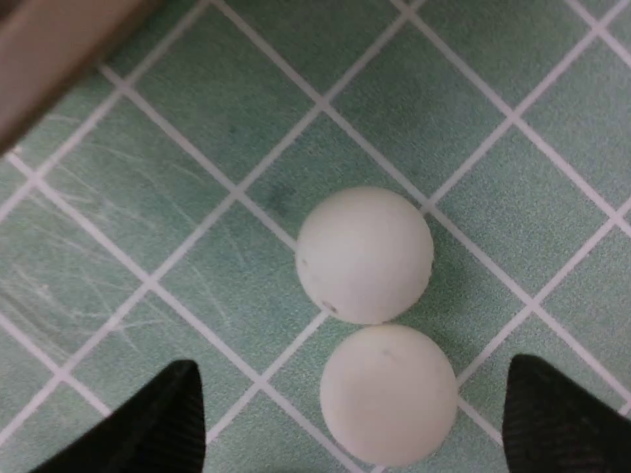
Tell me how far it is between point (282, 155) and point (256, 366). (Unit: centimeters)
6.9 cm
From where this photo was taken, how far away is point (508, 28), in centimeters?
19.1 cm
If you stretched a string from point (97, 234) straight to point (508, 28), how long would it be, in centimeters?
14.6 cm
